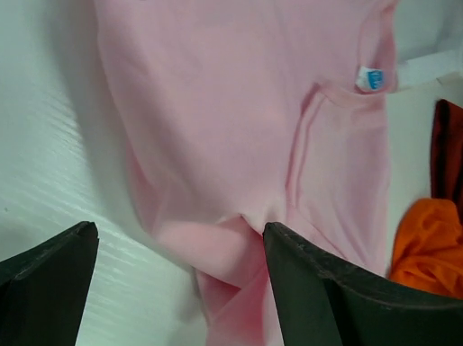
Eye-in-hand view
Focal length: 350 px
| side offset the small label | right by 18.1 cm |
| the small label camera depth | 34.5 cm |
